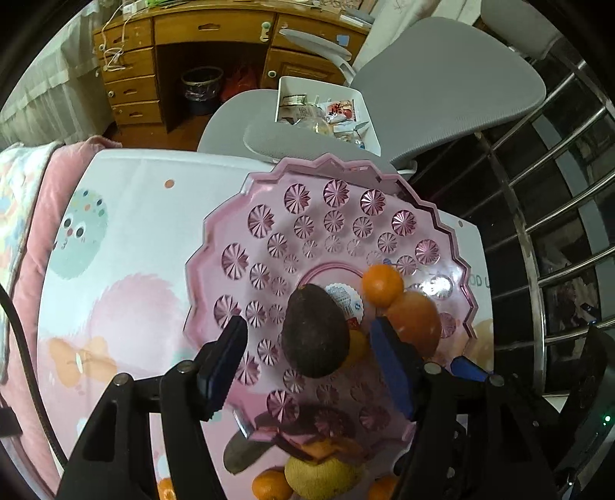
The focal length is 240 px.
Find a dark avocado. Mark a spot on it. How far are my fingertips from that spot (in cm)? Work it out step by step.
Where the fingertips would meet: at (305, 323), depth: about 13.1 cm
Dark avocado: at (315, 330), depth: about 17.1 cm
Ahead = object depth - fingertip depth = 17.1 - 13.1 = 4.0 cm
Right of the fingertips: about 0.7 cm
Down from the fingertips: about 1.7 cm
Straight-line distance = sqrt(ahead^2 + right^2 + down^2) = sqrt(4.0^2 + 0.7^2 + 1.7^2) = 4.4 cm
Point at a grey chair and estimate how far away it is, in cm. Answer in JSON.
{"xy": [442, 87], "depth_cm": 30.4}
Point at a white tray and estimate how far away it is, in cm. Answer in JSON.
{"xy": [323, 107], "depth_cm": 59.3}
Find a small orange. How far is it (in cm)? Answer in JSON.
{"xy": [382, 284], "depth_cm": 21.8}
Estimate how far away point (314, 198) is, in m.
0.227
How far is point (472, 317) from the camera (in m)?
0.203
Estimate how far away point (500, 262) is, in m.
0.401
